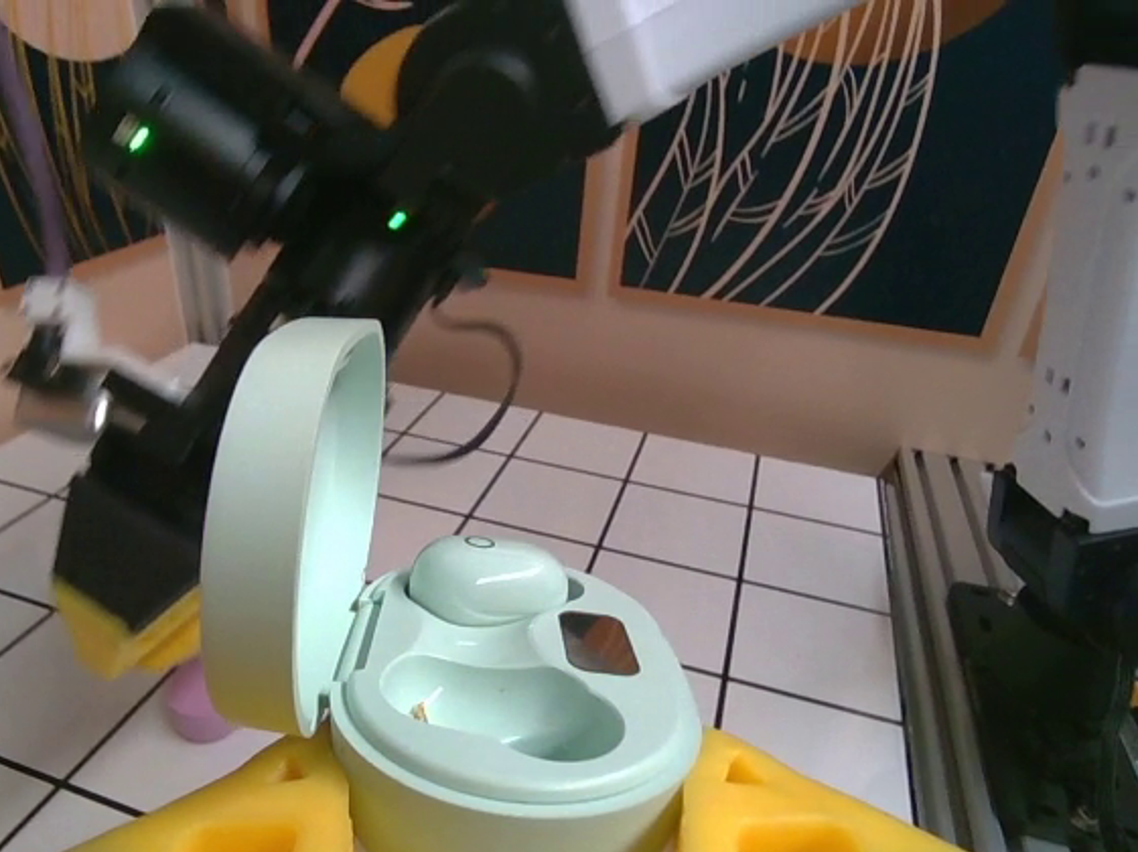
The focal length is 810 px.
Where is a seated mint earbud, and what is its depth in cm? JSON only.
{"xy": [483, 579], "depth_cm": 10.0}
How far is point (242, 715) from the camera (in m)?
0.071
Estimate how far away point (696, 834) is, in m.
0.068
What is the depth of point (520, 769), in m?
0.071
